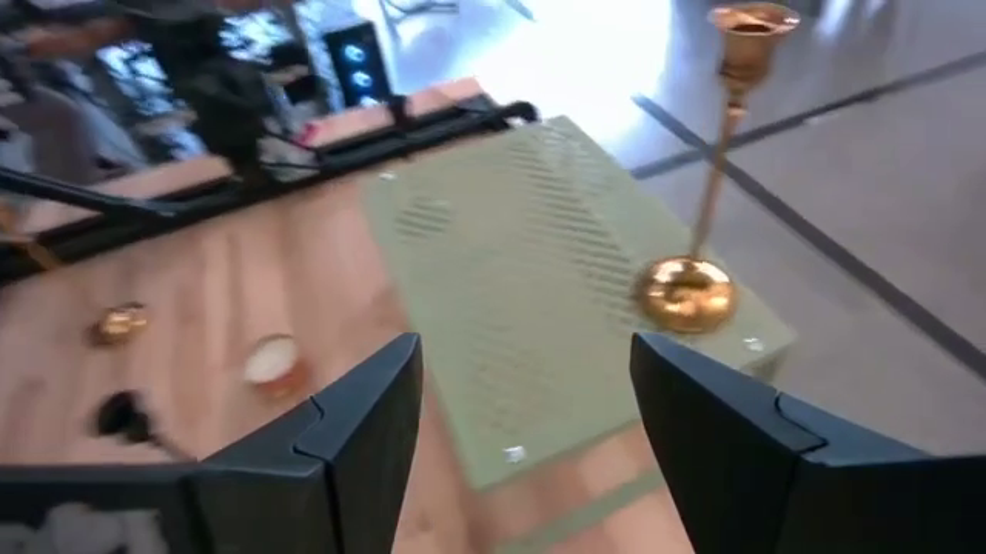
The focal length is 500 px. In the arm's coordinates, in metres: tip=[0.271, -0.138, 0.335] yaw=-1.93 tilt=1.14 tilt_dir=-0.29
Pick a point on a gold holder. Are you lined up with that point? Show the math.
Gold holder: at (686, 290)
Where the gripper would land if lowered straight down: below the picture
Error right in the picture: about 0.099 m
Error up in the picture: about 0.170 m
Picture right, in the arm's axes = (cos(yaw), sin(yaw)) = (cos(-1.93), sin(-1.93)) = (-0.352, -0.936)
Picture up, in the arm's axes = (-sin(yaw), cos(yaw)) = (0.936, -0.352)
Move = error right * picture right + error up * picture up = 0.099 * (-0.352, -0.936) + 0.170 * (0.936, -0.352) = (0.124, -0.153) m
New position = tip + move = (0.271, -0.138) + (0.124, -0.153) = (0.395, -0.291) m
Distance to move = sqrt(0.124^2 + (-0.153)^2) = 0.197 m
Lined up (within 0.02 m)? 0.197 >= 0.02, so no
